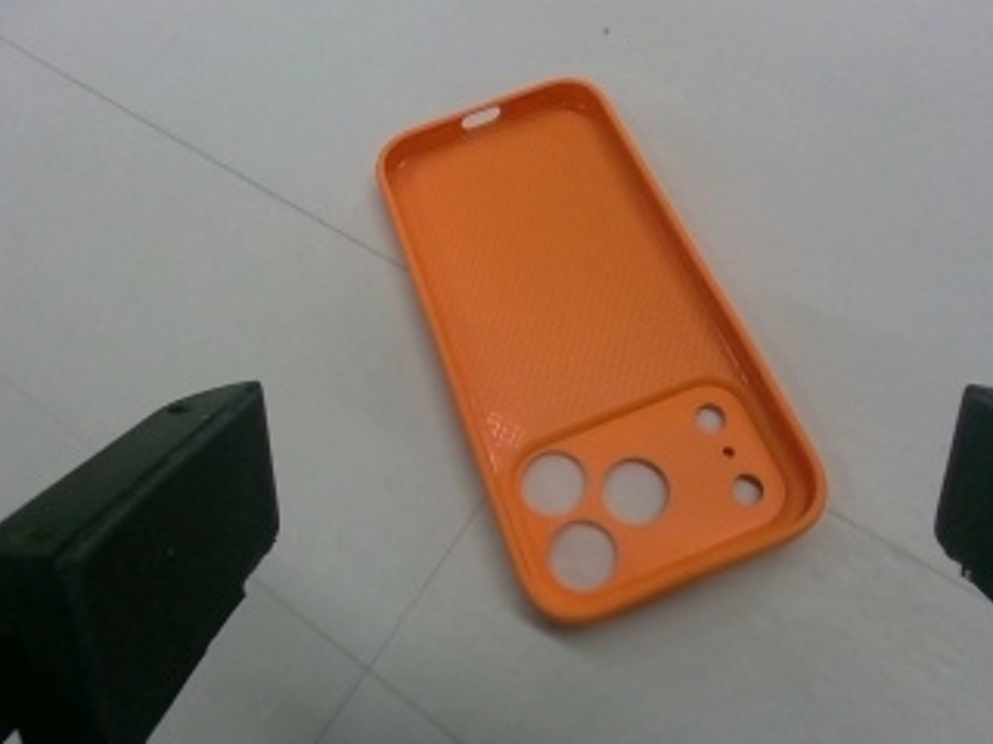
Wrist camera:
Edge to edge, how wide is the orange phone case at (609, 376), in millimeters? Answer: 77 mm
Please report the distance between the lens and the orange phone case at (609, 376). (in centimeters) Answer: 18.3 cm
